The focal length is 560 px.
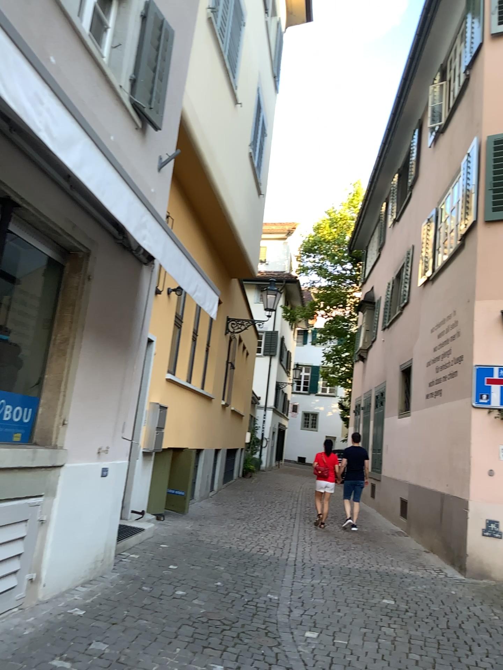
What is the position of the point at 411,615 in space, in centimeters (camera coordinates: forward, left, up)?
(488, -141, -252)

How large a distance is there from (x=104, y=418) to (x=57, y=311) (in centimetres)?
109

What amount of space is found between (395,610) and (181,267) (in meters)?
3.60

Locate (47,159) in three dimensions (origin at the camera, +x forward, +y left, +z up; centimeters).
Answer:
(367, 134, 111)

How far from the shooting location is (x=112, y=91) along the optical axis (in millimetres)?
4496

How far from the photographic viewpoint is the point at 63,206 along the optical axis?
4.07 metres

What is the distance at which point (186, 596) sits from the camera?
15.0 ft

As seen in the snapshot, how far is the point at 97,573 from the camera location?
15.9 feet

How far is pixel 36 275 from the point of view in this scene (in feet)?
15.3

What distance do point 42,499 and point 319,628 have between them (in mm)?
2324

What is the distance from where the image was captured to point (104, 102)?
432 centimetres

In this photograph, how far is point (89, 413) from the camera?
457 centimetres

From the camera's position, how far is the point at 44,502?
3938 mm

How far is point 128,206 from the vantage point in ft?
9.79

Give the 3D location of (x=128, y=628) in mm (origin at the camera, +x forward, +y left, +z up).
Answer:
(3768, 826, -2033)
